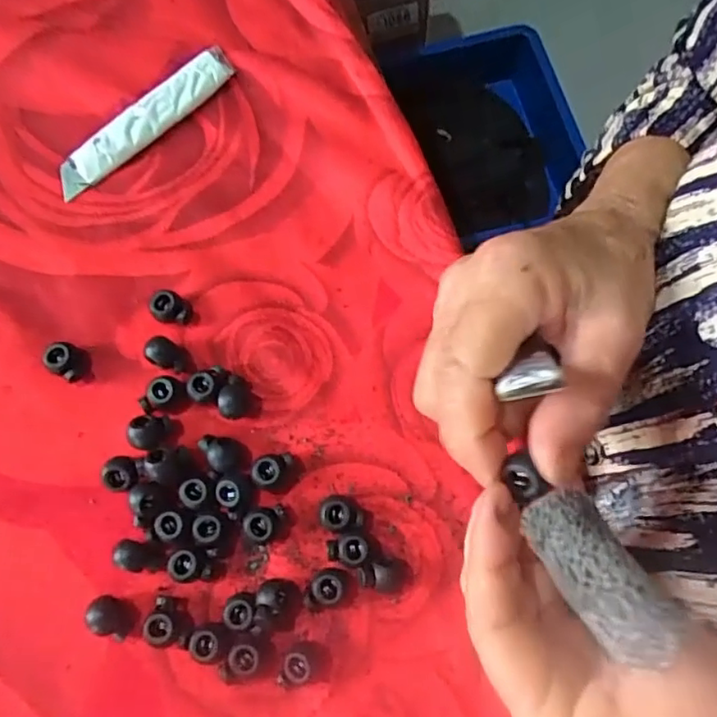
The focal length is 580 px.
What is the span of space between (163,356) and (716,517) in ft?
0.756

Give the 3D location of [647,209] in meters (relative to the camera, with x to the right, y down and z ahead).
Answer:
(0.113, -0.058, 0.227)

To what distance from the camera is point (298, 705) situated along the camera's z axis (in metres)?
0.238

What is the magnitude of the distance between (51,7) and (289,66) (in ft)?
0.461

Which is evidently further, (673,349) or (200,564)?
(200,564)

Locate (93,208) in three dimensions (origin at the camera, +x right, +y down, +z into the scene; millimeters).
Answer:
(-134, -76, 295)

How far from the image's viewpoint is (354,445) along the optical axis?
0.856ft

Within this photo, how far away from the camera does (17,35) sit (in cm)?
31.5

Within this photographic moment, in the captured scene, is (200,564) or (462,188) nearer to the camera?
(200,564)

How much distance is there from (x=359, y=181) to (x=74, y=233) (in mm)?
145

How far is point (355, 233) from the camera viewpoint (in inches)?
11.33

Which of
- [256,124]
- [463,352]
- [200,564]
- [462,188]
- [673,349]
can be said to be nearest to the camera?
[463,352]

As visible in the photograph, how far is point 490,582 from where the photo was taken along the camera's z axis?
0.183 meters

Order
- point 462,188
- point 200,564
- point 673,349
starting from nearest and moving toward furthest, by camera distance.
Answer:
1. point 673,349
2. point 200,564
3. point 462,188

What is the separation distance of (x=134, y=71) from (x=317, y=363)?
0.188m

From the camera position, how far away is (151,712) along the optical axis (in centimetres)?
23.8

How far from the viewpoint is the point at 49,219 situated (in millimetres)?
294

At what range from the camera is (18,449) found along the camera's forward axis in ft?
0.860

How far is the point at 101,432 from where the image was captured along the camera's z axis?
0.263 metres

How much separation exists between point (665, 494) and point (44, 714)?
0.265 meters

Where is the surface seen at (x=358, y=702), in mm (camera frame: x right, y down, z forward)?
(0, 139, 236)

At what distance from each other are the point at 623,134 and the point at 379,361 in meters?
0.159

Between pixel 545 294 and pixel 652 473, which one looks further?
pixel 652 473
